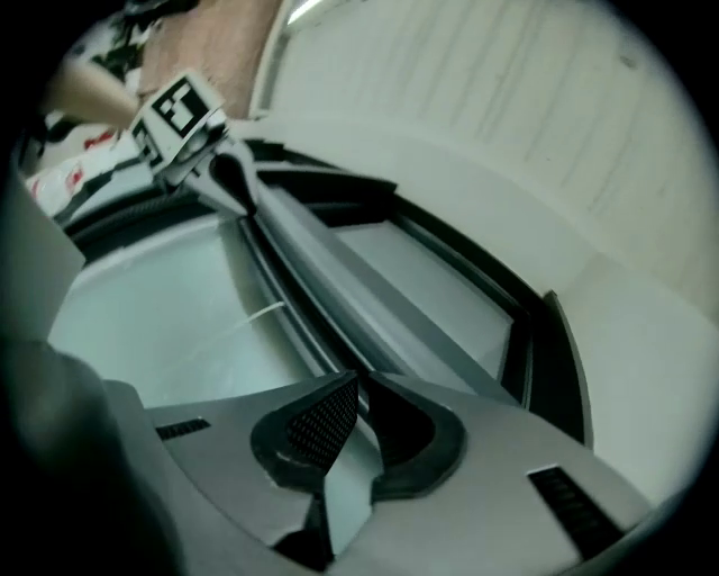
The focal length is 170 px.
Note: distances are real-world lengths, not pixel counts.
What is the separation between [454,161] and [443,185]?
0.113 metres

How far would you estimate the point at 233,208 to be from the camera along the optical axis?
18.4 cm

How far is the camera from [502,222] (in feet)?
1.707

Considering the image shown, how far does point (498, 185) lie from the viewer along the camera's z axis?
0.482m

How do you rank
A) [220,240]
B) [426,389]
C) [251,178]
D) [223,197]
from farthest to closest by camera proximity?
[220,240], [251,178], [223,197], [426,389]

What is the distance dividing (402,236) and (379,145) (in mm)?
562

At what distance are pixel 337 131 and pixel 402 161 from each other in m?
0.624

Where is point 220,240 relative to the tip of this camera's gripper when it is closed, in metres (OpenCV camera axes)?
(-0.297, -0.157, 0.189)

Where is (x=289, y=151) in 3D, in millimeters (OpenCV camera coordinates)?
(-710, -1331, 1307)

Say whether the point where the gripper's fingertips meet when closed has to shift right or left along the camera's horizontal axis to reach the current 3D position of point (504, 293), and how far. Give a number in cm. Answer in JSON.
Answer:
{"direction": "right", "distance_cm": 55.5}

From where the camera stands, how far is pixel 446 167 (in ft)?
1.944

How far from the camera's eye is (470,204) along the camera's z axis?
58.6 centimetres

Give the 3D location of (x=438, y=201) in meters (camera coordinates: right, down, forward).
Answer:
(0.340, -0.388, 0.675)

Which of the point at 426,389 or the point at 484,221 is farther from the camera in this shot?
the point at 484,221

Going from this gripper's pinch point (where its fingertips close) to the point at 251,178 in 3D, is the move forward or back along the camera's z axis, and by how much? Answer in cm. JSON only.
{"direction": "forward", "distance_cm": 9.2}

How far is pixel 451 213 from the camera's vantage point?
0.656 meters

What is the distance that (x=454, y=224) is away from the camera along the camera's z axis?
2.168 ft

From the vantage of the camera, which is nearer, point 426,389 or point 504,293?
point 426,389

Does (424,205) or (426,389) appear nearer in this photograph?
(426,389)

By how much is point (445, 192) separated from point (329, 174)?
48.9cm

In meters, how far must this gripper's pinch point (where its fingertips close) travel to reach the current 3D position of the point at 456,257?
0.689

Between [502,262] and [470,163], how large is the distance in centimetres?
41.9

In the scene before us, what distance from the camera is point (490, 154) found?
0.455 m

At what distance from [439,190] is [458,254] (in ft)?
0.984

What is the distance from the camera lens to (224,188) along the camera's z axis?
16.6 cm

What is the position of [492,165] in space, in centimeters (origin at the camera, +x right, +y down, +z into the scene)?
(49.6, -46.9, 46.9)

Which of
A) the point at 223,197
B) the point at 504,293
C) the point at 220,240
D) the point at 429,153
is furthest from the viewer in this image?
the point at 429,153
